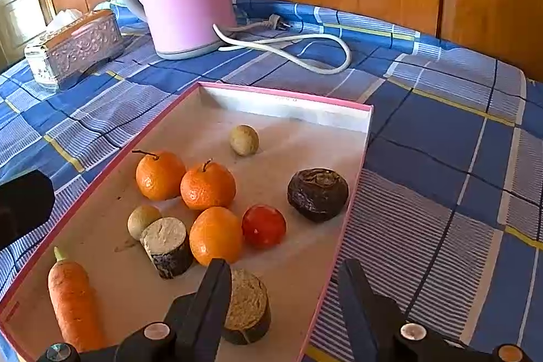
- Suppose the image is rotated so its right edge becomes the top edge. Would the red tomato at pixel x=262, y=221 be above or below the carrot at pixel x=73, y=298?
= above
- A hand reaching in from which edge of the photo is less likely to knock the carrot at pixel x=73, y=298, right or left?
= right
